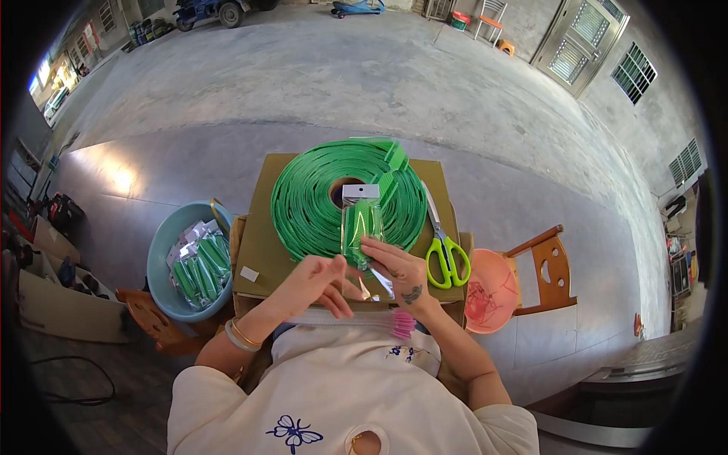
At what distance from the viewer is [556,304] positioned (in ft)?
1.55

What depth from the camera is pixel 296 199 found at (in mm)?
426

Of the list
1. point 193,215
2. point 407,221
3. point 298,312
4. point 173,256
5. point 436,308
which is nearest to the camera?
point 298,312

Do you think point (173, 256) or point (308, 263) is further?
point (173, 256)

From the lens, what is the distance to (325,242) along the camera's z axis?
392 millimetres

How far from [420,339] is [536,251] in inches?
19.79

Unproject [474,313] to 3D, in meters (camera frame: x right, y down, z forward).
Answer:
(0.360, 0.260, 0.620)

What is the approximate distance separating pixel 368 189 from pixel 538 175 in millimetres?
1497

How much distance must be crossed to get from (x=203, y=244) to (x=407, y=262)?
57.3 centimetres

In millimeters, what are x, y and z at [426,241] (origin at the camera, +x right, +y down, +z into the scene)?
(137, 26, 454)

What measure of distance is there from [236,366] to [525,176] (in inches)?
65.15

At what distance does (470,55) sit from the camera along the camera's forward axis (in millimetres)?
1877

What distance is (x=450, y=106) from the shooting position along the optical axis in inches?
55.96

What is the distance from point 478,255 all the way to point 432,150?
75.8 centimetres

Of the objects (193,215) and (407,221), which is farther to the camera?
(193,215)

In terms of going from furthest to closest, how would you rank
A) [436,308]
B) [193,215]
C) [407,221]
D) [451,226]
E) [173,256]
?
[193,215], [173,256], [451,226], [407,221], [436,308]

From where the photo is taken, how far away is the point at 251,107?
4.125 feet

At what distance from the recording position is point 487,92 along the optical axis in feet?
5.24

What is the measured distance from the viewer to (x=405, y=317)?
1.284ft

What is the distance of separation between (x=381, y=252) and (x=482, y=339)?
0.91 meters

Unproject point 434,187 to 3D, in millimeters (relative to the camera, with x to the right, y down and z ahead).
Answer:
(177, -94, 514)

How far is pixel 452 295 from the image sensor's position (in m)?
0.41

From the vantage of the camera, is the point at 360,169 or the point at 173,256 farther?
the point at 173,256
